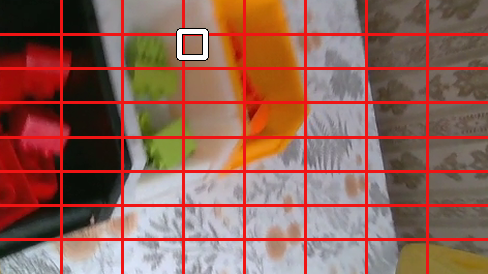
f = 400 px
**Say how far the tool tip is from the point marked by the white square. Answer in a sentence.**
Distance from the claw tips to the point marked by the white square is estimated at 28.1 cm.

